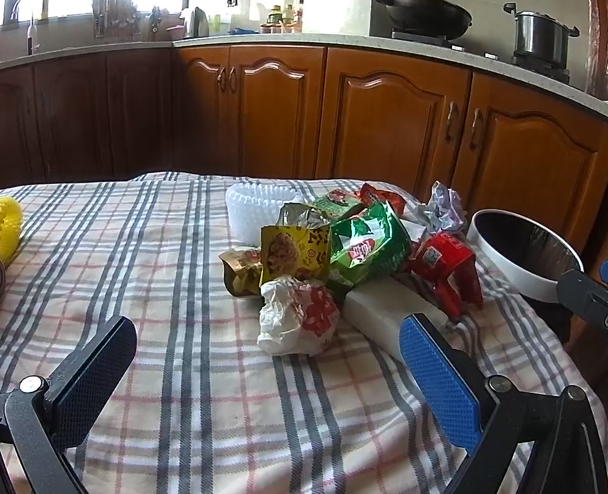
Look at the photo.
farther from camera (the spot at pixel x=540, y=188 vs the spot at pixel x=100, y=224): the spot at pixel x=540, y=188
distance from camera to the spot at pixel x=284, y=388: 207 millimetres
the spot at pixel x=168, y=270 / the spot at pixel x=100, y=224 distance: 144 millimetres
